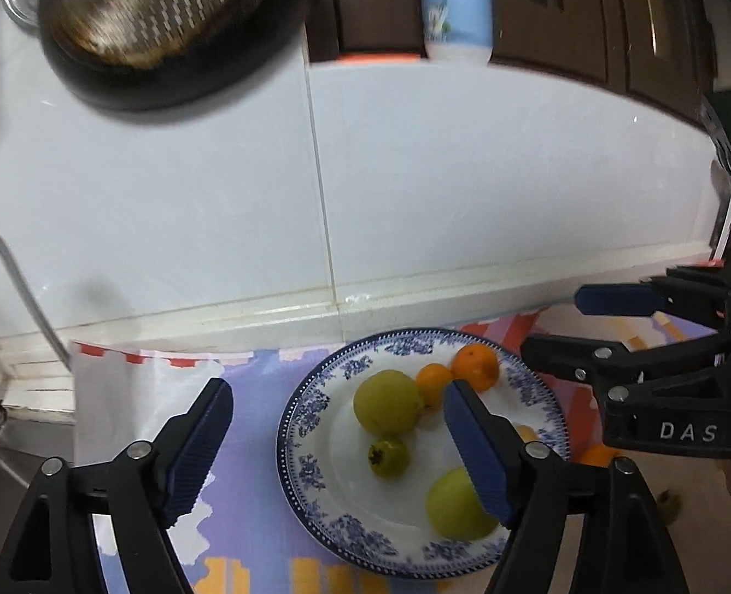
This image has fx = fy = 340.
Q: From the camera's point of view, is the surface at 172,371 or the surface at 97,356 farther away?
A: Of the two, the surface at 97,356 and the surface at 172,371, the farther is the surface at 172,371.
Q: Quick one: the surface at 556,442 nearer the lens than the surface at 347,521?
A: no
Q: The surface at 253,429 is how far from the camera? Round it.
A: In camera coordinates, the surface at 253,429 has a depth of 10in.
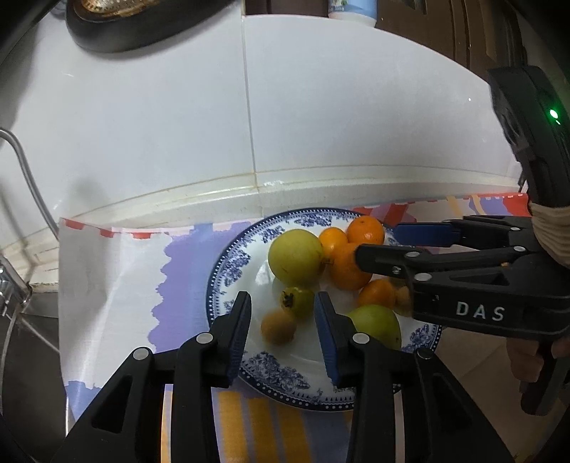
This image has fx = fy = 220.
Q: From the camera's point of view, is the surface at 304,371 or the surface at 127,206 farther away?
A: Of the two, the surface at 127,206 and the surface at 304,371, the farther is the surface at 127,206.
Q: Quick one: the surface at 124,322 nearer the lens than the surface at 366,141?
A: yes
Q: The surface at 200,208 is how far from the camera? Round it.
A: In camera coordinates, the surface at 200,208 has a depth of 10in.
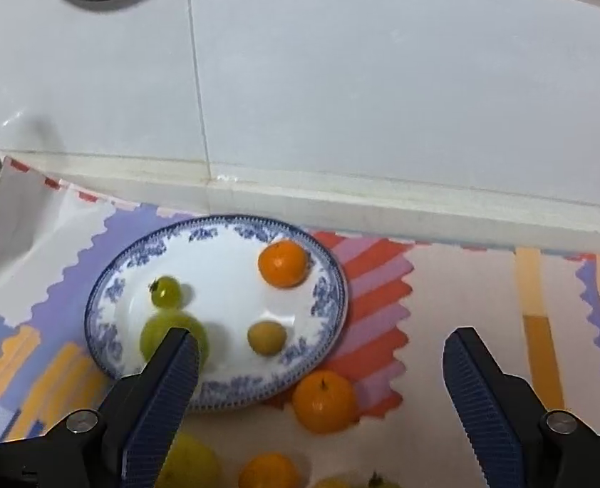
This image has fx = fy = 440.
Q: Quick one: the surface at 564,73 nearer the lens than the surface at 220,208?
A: yes
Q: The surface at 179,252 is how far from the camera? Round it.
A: In camera coordinates, the surface at 179,252 has a depth of 16in.
